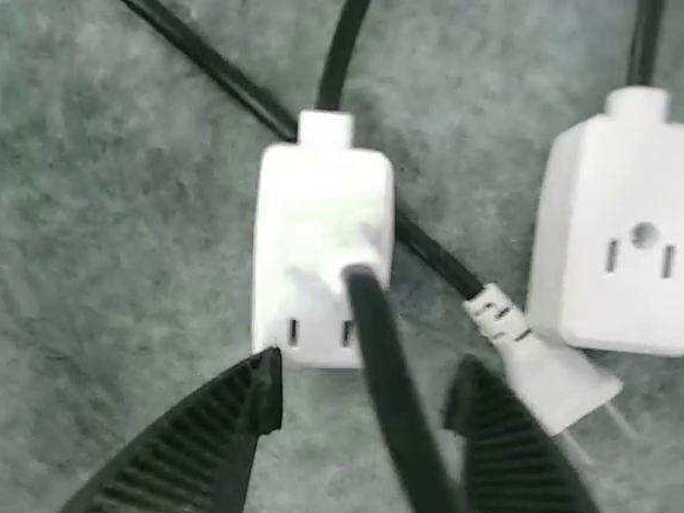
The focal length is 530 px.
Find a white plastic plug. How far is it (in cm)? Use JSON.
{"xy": [611, 265], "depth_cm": 11.2}
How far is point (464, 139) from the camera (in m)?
0.129
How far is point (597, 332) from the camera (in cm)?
11.3
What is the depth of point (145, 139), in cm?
13.2
